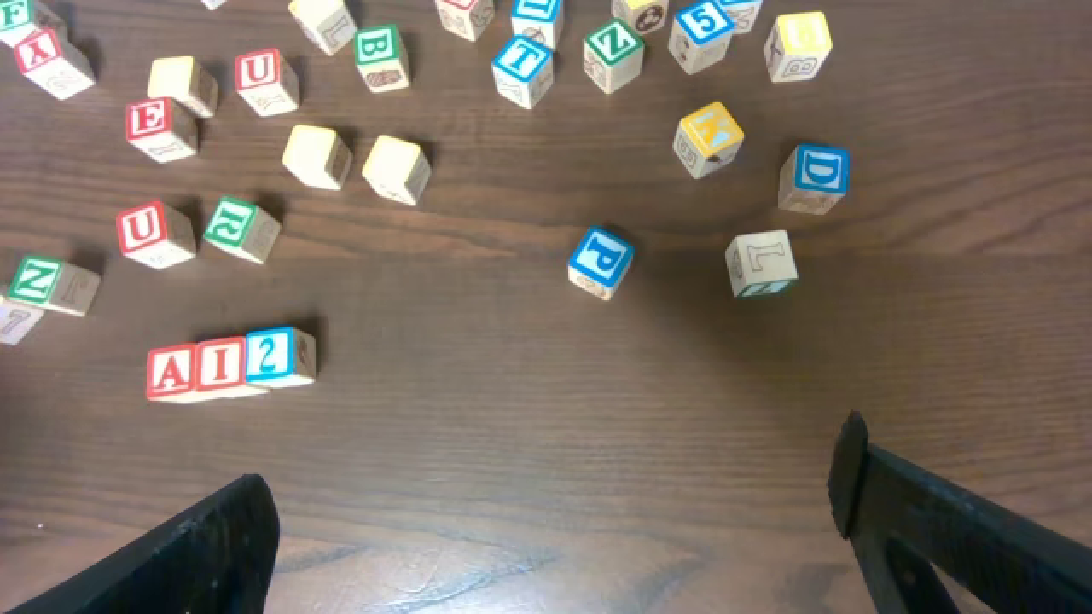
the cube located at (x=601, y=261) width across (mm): 31
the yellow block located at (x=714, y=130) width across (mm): 29
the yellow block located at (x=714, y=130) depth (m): 0.342
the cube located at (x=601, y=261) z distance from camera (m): 0.325
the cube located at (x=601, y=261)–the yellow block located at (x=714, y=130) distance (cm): 11.1
